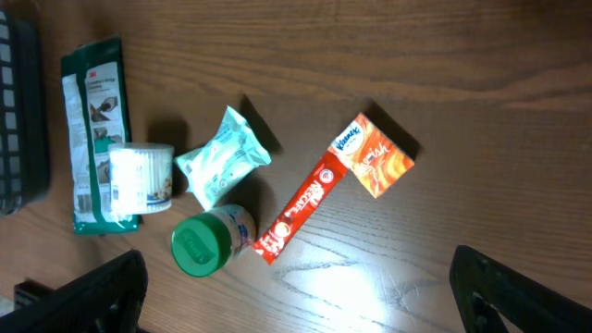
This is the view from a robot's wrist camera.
So the gripper opens to 0.03 m. Is the green-lidded bottle narrow enough for it? (Y/N)
N.

Horizontal centring check: should the mint pouch @ (x=93, y=87) move left or right, with the camera held still?
Right.

Against the green-lidded bottle, is the mint pouch @ (x=93, y=87) farther from or nearer to the camera? Reply farther or closer.
Farther.

